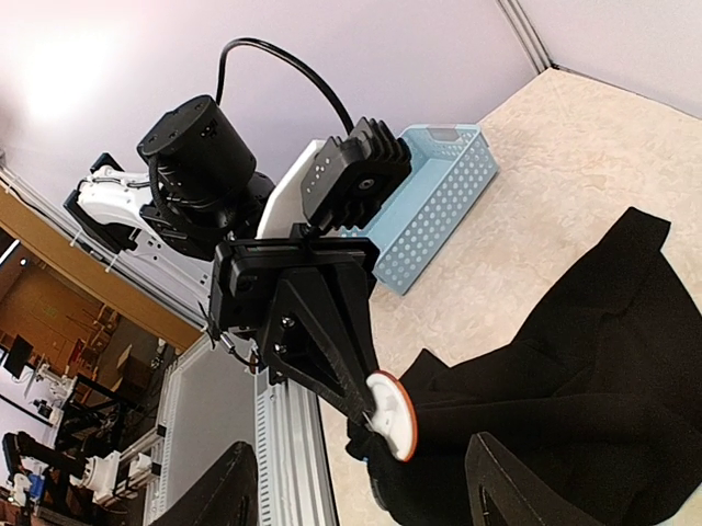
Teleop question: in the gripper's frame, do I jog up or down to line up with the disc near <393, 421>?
down
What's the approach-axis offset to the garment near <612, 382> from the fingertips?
roughly 13.7 centimeters
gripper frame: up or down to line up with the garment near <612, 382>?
down
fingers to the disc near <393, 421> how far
roughly 5.7 centimeters
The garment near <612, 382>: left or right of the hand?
right
